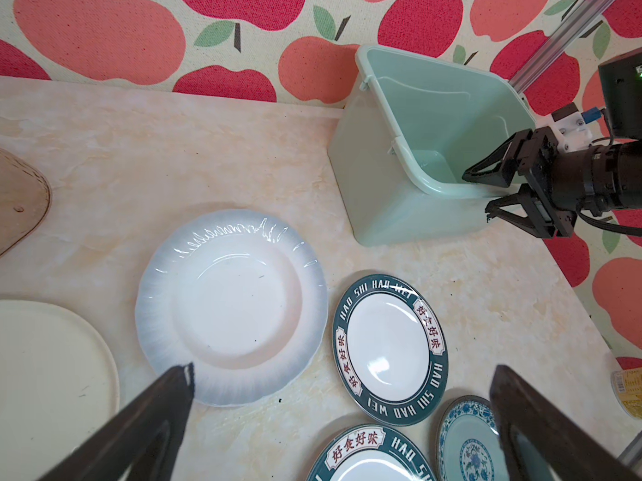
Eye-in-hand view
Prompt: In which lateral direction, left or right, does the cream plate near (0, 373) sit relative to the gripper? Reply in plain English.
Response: Confirmed: left.

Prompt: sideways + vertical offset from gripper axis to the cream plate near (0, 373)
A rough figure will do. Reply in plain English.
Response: Move 30 centimetres to the left and 16 centimetres down.

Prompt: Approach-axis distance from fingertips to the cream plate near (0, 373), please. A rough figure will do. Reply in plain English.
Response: 12 centimetres more.

